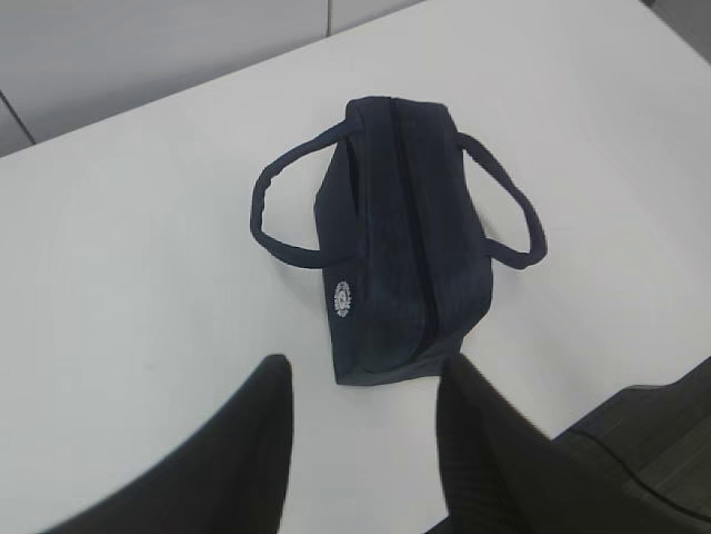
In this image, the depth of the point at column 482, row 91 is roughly 28 in.
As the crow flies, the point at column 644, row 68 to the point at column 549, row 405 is 19 in.
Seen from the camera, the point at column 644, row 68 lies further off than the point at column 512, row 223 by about 5 in.
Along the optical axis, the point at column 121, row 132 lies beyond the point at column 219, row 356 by 4 in.
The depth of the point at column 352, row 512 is 20 in.
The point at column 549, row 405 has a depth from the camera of 22 in.
